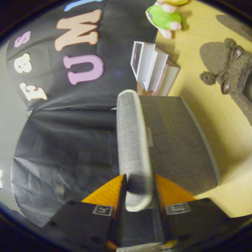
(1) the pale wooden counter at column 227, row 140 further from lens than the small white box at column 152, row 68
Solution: no
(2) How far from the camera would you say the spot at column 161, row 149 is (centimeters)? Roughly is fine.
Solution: 18 cm
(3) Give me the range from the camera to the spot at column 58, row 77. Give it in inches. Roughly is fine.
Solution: 31 in
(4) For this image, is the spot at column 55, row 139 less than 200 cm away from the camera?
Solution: yes
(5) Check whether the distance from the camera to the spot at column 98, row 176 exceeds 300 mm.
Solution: yes
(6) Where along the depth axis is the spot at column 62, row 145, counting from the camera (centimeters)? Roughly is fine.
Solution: 87 cm
